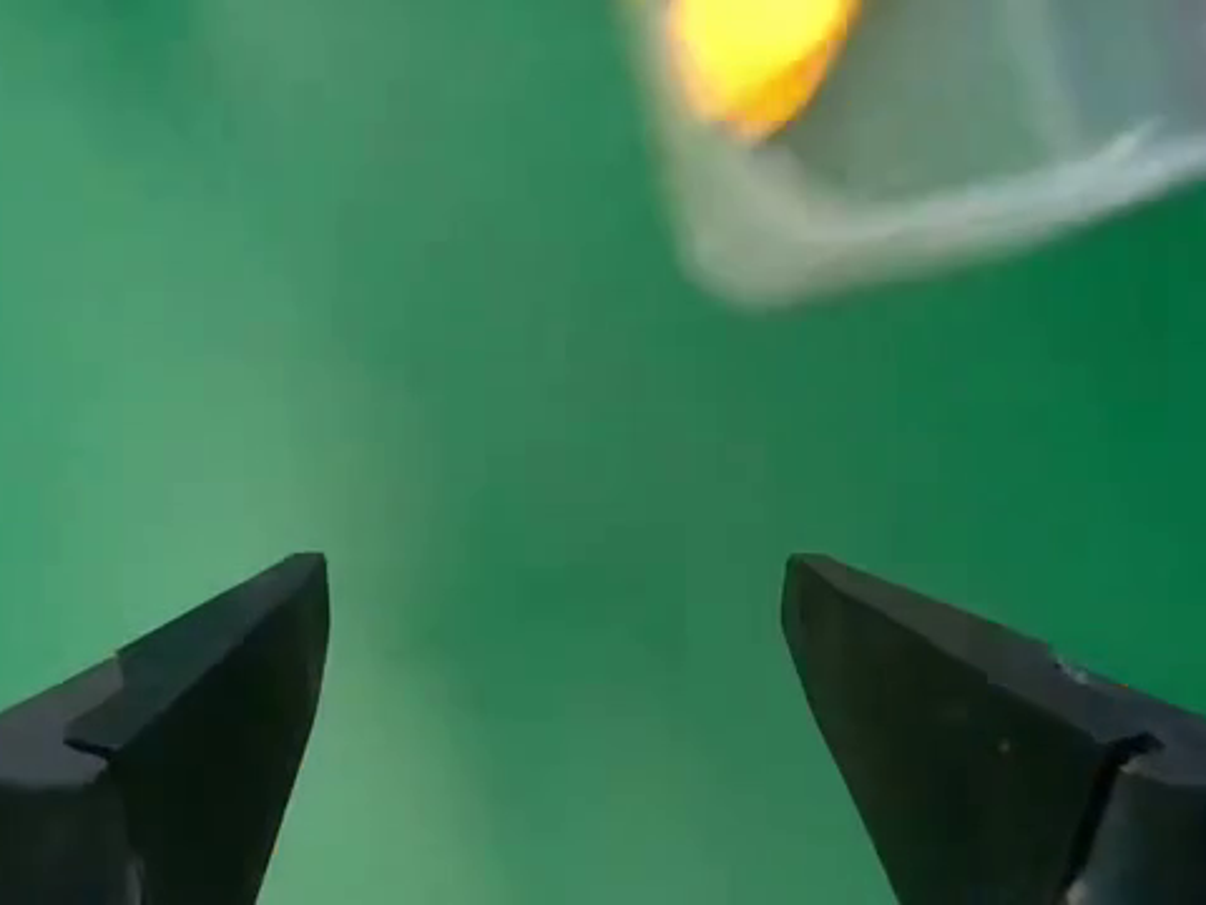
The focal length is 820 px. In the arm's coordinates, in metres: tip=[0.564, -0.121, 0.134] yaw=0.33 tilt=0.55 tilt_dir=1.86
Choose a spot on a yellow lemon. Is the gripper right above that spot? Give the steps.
Yellow lemon: at (755, 46)
Spot straight below the gripper: (521, 618)
Gap right in the picture: about 0.054 m
Gap up in the picture: about 0.132 m
Picture right, in the arm's axes = (cos(yaw), sin(yaw)) = (cos(0.33), sin(0.33)) = (0.946, 0.324)
Picture up, in the arm's axes = (-sin(yaw), cos(yaw)) = (-0.324, 0.946)
Move = gap right * picture right + gap up * picture up = 0.054 * (0.946, 0.324) + 0.132 * (-0.324, 0.946) = (0.008, 0.142) m
New position = tip + move = (0.564, -0.121) + (0.008, 0.142) = (0.572, 0.021) m
Length of the move = sqrt(0.008^2 + 0.142^2) = 0.142 m
Lined up (within 0.02 m)? 0.142 >= 0.02, so no
